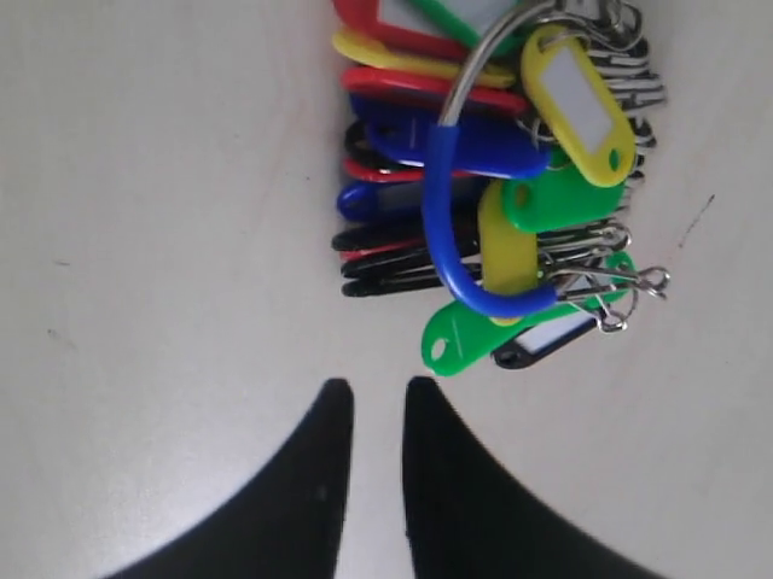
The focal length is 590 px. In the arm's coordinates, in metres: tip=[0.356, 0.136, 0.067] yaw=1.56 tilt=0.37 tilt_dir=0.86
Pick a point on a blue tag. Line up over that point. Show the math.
Blue tag: at (492, 150)
Spot straight below the gripper: (314, 242)
Gap right in the image ≈ 0.039 m
Gap up in the image ≈ 0.037 m
Image right, in the arm's axes = (cos(yaw), sin(yaw)) = (cos(1.56), sin(1.56)) = (0.011, 1.000)
Image up, in the arm's axes = (-sin(yaw), cos(yaw)) = (-1.000, 0.011)
Move = gap right × image right + gap up × image up = 0.039 × (0.011, 1.000) + 0.037 × (-1.000, 0.011) = (-0.037, 0.039) m
Goal = tip + move = (0.356, 0.136) + (-0.037, 0.039) = (0.319, 0.175) m
Length of the move = √((-0.037)² + 0.039²) = 0.054 m
Lined up to begin with (within 0.02 m)? 0.054 ≥ 0.02, so no
